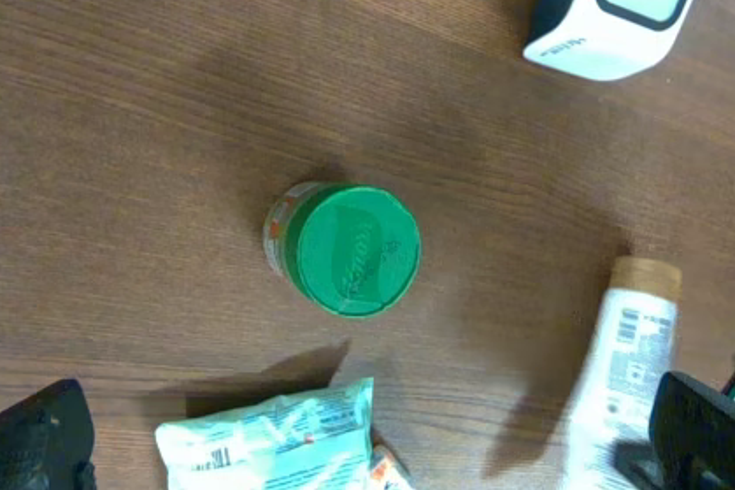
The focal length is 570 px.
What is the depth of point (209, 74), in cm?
32.7
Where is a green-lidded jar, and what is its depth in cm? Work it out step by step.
Location: (341, 225)
Opposite edges: (308, 295), (379, 188)
Size in pixels = √((379 − 308)² + (295 − 188)²) = 128 px
True size ≈ 6.2 cm
Depth = focal length × true size ÷ size in pixels = 570 × 6.2 ÷ 128 = 27.6 cm
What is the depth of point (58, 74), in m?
0.297
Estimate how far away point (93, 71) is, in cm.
30.4
